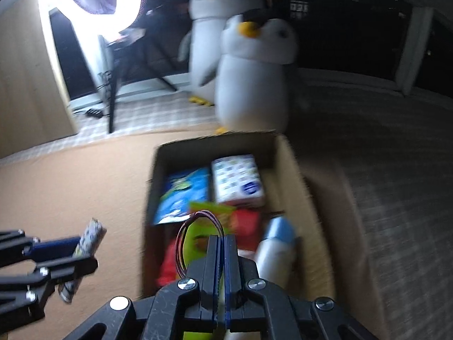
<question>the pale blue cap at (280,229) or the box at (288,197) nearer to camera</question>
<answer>The pale blue cap.</answer>
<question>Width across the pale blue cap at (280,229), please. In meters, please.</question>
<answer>~0.029m.</answer>
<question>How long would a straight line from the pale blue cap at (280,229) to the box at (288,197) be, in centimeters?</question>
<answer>~7.6cm.</answer>
